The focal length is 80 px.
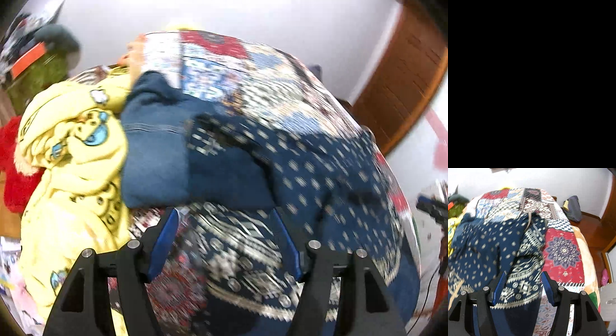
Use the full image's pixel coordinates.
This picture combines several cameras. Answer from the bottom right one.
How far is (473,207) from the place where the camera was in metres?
0.410

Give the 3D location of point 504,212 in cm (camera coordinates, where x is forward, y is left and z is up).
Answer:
(35.9, 13.6, 20.9)

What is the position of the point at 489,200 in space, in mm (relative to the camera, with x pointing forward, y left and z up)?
(461, 320, 412)

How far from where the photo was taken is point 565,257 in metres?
0.211

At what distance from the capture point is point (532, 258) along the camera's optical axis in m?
0.209

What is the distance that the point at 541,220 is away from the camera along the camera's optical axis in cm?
27.5

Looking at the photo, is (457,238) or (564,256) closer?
(564,256)

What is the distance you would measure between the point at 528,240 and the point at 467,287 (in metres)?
0.221

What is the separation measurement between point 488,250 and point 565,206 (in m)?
1.344

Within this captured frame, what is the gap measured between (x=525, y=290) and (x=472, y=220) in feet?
1.902

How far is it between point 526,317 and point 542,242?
7.78 inches

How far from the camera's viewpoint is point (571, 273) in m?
0.184

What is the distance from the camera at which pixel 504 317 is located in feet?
0.357

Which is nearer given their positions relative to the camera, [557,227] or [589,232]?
[557,227]

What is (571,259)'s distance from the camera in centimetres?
20.6

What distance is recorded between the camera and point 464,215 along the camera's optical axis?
1.206 feet

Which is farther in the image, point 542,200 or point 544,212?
point 542,200
